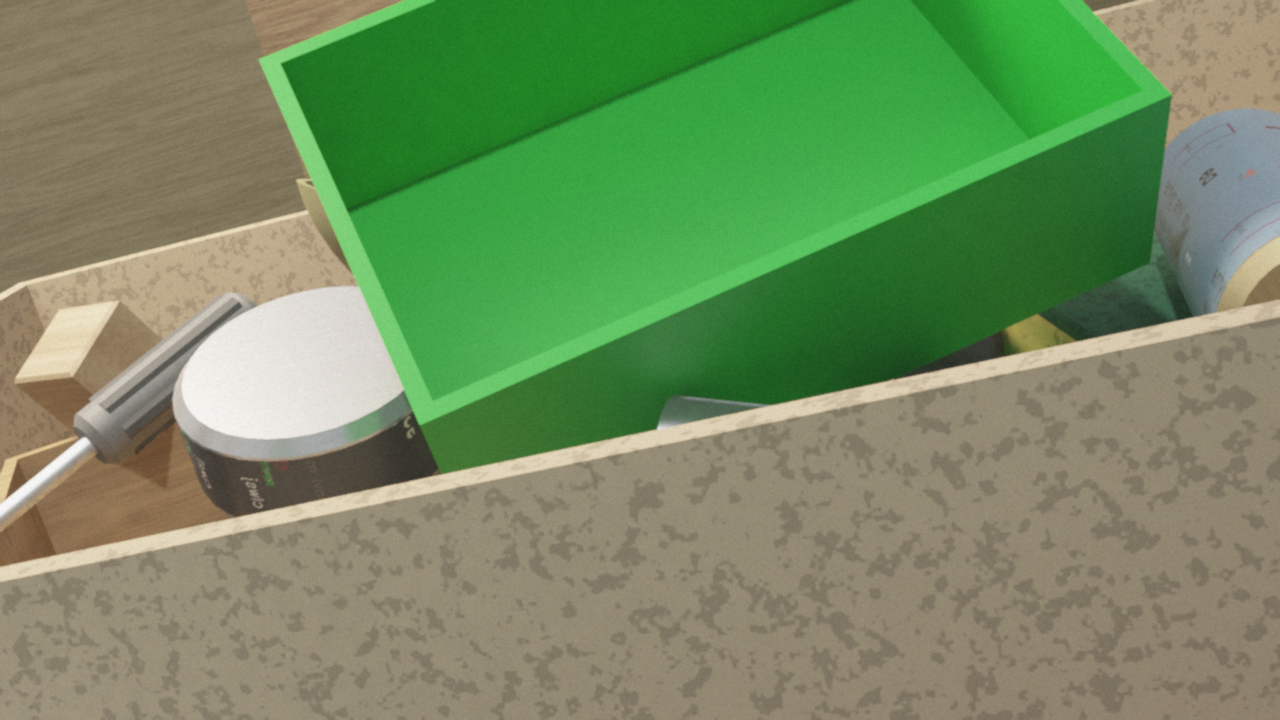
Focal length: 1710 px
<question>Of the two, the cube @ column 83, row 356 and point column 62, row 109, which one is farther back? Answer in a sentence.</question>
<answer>Of the cube @ column 83, row 356 and point column 62, row 109, the one sitting further away is point column 62, row 109.</answer>
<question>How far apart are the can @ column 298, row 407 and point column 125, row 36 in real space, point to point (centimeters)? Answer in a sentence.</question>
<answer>In the real scene, the can @ column 298, row 407 and point column 125, row 36 are separated by 318.2 cm, point to point.</answer>
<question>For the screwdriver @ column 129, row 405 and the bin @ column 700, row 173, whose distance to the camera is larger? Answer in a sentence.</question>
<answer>Between the screwdriver @ column 129, row 405 and the bin @ column 700, row 173, the one lying at greater depth is the screwdriver.</answer>
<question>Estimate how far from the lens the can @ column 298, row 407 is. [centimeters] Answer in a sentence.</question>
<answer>The can @ column 298, row 407 is at a depth of 50.0 cm.</answer>
